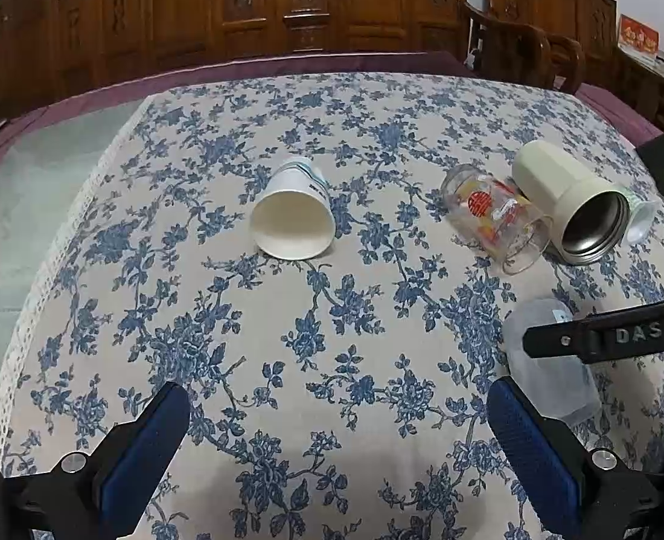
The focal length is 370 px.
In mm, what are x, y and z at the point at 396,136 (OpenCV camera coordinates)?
(89, -186, 487)

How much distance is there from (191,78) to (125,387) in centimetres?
111.1

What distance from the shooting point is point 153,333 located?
0.893ft

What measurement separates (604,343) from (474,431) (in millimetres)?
116

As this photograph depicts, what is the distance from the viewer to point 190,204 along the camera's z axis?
38.5 cm

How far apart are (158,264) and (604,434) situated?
1.342ft

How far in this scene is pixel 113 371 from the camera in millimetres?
247

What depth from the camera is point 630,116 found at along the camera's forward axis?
938 mm

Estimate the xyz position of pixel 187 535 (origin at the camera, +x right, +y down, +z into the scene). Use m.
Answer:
(-0.090, 0.161, 0.172)

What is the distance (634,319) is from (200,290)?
0.303 metres

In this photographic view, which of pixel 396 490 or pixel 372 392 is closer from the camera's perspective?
pixel 396 490

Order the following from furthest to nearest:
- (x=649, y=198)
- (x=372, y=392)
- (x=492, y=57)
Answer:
(x=492, y=57), (x=649, y=198), (x=372, y=392)

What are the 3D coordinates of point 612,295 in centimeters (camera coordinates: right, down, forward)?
(28.2, 2.4, 29.5)

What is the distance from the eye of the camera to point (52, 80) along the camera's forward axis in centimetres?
106.6

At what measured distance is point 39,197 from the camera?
0.425 metres

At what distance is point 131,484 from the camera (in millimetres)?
71

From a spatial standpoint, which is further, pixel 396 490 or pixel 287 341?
pixel 287 341

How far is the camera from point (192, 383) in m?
0.244

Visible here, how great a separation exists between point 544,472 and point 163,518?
0.718 ft

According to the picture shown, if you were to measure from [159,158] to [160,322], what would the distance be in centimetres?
28.2

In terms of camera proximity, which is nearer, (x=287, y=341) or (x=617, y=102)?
(x=287, y=341)

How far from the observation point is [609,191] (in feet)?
0.860

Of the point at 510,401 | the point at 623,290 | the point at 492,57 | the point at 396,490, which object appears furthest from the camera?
the point at 492,57
